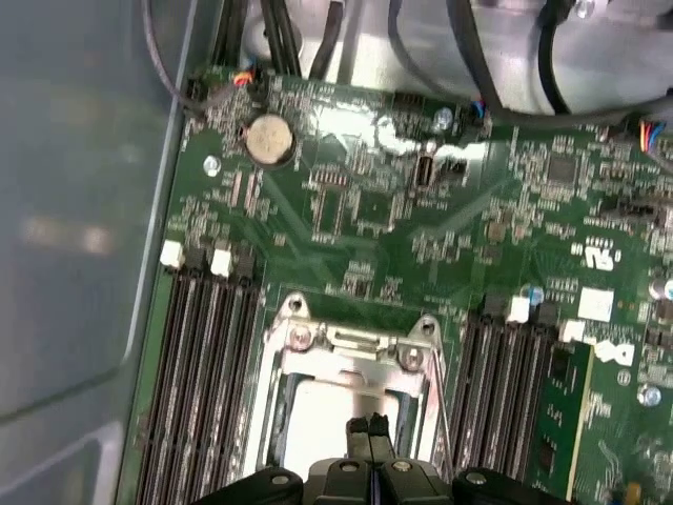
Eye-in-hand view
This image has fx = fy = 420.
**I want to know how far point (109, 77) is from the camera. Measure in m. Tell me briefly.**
Depth: 0.133 metres.

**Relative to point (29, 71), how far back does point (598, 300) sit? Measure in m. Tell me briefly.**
About 0.066 metres further away.

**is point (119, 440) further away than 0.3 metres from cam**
No.

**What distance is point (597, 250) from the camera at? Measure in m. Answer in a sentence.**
The depth is 0.171 metres.

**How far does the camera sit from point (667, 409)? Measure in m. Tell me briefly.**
0.167 metres, roughly.

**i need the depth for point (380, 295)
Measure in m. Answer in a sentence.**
It's 0.175 metres away.

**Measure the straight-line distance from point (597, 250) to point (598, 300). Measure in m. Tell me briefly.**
Straight line: 0.020 metres.

